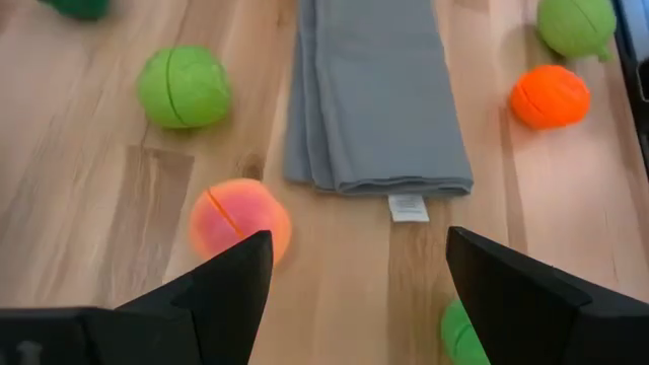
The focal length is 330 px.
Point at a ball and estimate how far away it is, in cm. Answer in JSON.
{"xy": [184, 86], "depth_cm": 18.0}
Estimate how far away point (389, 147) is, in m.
0.208
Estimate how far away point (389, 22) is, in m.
0.254
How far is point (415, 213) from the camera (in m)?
0.218
